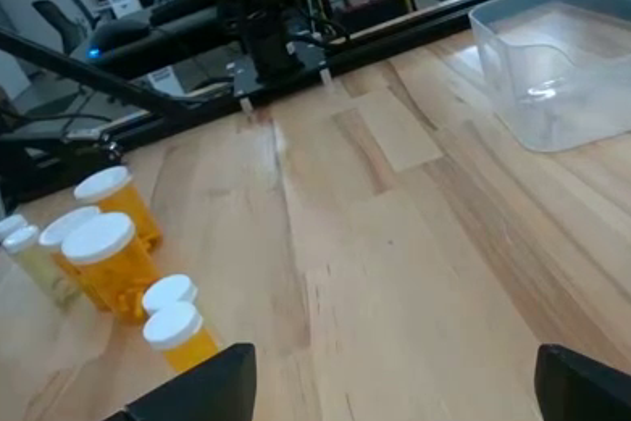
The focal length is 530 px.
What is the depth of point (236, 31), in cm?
62.5
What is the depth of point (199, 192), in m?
0.512
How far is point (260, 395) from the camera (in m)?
0.275
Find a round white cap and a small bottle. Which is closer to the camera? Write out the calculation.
Round white cap: pixel (104, 236), depth ≈ 32.8 cm
Small bottle: pixel (179, 337), depth ≈ 24.0 cm
Comparison: 24.0 < 32.8
Closer: small bottle
